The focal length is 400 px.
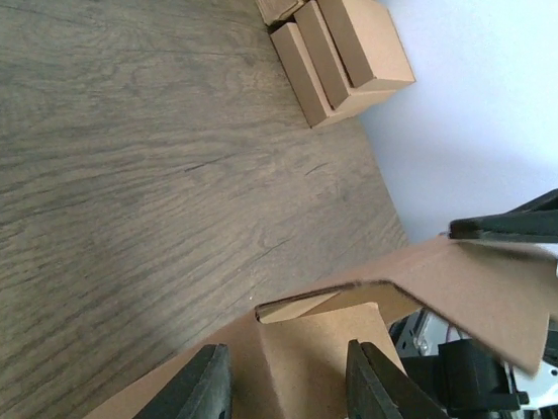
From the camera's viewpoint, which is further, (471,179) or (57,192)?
(471,179)

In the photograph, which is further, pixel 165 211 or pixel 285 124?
pixel 285 124

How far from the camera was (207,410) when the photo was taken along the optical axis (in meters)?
0.072

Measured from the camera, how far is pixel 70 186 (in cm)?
26.8

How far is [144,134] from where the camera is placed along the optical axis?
328mm

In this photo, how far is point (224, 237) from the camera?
0.364 meters

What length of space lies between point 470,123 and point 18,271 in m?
0.660

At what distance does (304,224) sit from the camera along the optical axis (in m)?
0.468

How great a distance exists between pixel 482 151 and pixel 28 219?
25.80 inches

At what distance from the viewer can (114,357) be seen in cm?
25.5

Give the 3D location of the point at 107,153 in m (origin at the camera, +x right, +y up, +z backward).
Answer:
(-0.128, 0.042, -0.298)

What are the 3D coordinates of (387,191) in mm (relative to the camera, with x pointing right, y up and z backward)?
(191, 31, -695)

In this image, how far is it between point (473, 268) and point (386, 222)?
558mm

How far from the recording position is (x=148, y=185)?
31.6 cm

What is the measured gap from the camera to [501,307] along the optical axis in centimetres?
9.9

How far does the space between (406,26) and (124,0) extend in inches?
18.77

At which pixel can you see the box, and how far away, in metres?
(323, 370), 0.111 metres

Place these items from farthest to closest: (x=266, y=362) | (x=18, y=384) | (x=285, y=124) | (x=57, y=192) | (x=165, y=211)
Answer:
(x=285, y=124), (x=165, y=211), (x=57, y=192), (x=18, y=384), (x=266, y=362)
